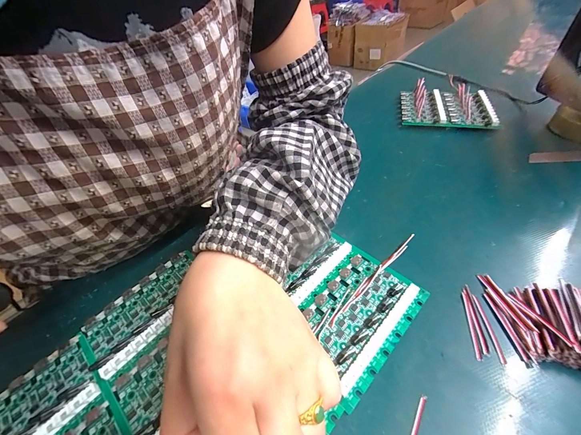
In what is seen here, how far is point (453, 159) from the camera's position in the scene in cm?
33.4

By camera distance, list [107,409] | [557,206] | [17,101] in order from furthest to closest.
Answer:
1. [557,206]
2. [107,409]
3. [17,101]

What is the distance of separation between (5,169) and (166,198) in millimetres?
84

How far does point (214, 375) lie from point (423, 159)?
0.329 metres

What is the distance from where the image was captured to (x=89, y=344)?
0.670 feet

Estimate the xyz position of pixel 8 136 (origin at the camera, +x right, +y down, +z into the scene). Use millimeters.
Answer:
(-147, -42, 137)

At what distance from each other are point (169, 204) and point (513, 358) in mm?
266

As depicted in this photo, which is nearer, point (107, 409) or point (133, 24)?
point (133, 24)

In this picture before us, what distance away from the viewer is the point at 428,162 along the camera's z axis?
0.330m

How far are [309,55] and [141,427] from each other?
1.016 feet

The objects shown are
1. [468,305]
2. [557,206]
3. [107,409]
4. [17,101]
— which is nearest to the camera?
[17,101]

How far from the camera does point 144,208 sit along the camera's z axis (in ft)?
0.640

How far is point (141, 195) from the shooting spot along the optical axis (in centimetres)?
18.7

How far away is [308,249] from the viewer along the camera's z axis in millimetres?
201

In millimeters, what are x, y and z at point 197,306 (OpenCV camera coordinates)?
(-50, 48, 141)

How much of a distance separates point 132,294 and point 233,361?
158mm

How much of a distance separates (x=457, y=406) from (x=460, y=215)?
0.575 feet

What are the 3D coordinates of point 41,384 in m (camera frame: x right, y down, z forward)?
(-0.178, 0.120, 0.187)

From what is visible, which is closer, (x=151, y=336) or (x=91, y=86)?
(x=91, y=86)

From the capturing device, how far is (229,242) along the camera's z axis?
6.57 inches

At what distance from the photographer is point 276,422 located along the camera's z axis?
0.119 m

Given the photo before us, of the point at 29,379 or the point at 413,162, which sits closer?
the point at 29,379

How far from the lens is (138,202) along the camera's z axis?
0.189 m
